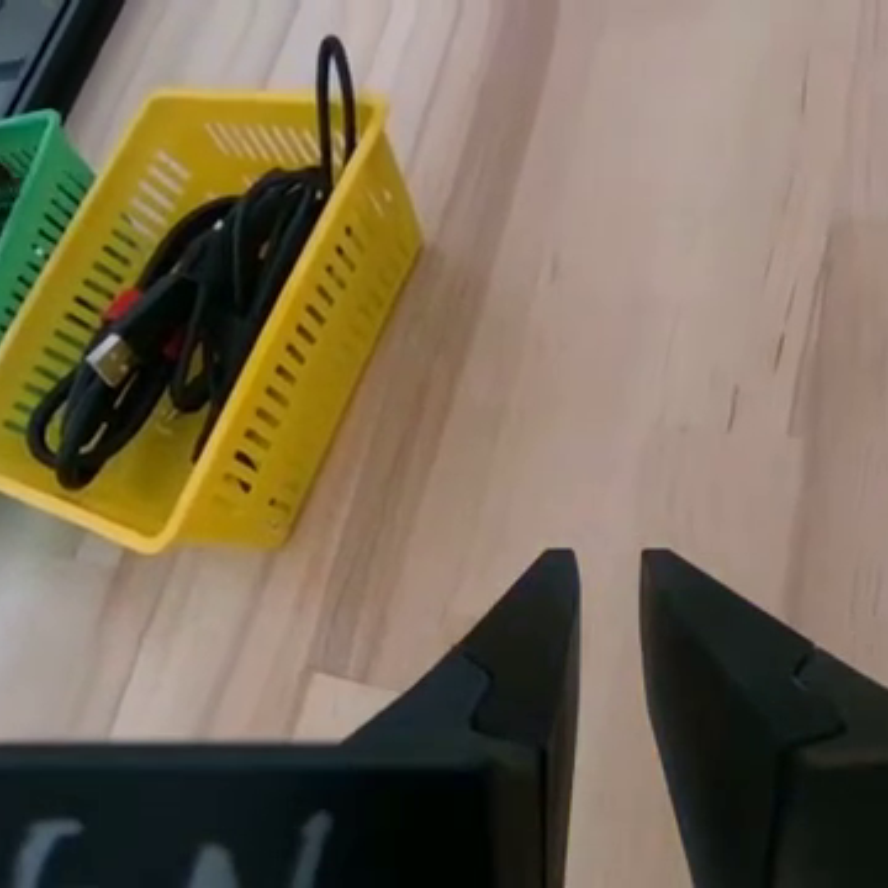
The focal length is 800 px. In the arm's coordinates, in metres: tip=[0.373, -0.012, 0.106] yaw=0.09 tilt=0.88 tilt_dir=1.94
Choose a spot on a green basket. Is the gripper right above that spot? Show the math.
Green basket: at (20, 139)
Going straight down, the gripper lands at: (721, 717)
Error right in the image ≈ -0.245 m
Error up in the image ≈ 0.226 m
Image right, in the arm's axes = (cos(yaw), sin(yaw)) = (cos(0.09), sin(0.09)) = (0.996, 0.090)
Image up, in the arm's axes = (-sin(yaw), cos(yaw)) = (-0.090, 0.996)
Move = error right × image right + error up × image up = -0.245 × (0.996, 0.090) + 0.226 × (-0.090, 0.996) = (-0.264, 0.203) m
Target = tip + move = (0.373, -0.012) + (-0.264, 0.203) = (0.109, 0.191) m
Length of the move = √((-0.264)² + 0.203²) = 0.333 m
Lined up (within 0.02 m)? 0.333 ≥ 0.02, so no
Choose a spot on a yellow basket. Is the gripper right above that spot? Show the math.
Yellow basket: at (205, 139)
Going straight down, the gripper lands at: (721, 717)
Error right in the image ≈ -0.159 m
Error up in the image ≈ 0.206 m
Image right, in the arm's axes = (cos(yaw), sin(yaw)) = (cos(0.09), sin(0.09)) = (0.996, 0.090)
Image up, in the arm's axes = (-sin(yaw), cos(yaw)) = (-0.090, 0.996)
Move = error right × image right + error up × image up = -0.159 × (0.996, 0.090) + 0.206 × (-0.090, 0.996) = (-0.177, 0.191) m
Target = tip + move = (0.373, -0.012) + (-0.177, 0.191) = (0.196, 0.179) m
Length of the move = √((-0.177)² + 0.191²) = 0.260 m
Lined up (within 0.02 m)? 0.260 ≥ 0.02, so no
